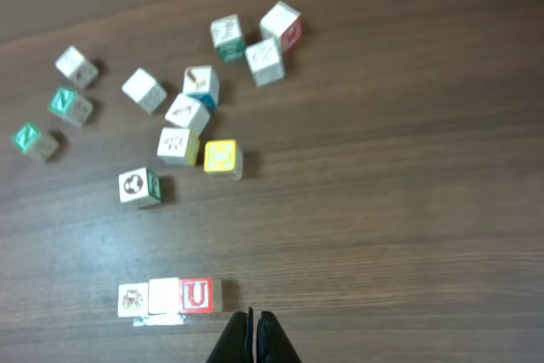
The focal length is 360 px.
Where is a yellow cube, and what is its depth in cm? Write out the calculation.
Pixel: (224, 154)
Opposite edges: (205, 159), (241, 159)
Size in the image = 241 − 205 = 36 px
True size ≈ 3.5 cm
Depth = focal length × true size / size in the image = 360 × 3.5 / 36 = 35.0 cm
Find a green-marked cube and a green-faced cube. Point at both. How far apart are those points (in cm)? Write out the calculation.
Green-marked cube: pixel (228, 37), depth ≈ 37.8 cm
Green-faced cube: pixel (70, 106), depth ≈ 40.4 cm
Difference in the image plane ≈ 19.1 cm
Depth difference = 40.4 − 37.8 = 2.6 cm
Distance = √(difference in the image plane² + depth difference²) = √(19.1² + 2.6²) = 19.3 cm
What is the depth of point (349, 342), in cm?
30.3
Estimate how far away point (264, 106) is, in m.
0.383
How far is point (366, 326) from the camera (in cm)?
30.3
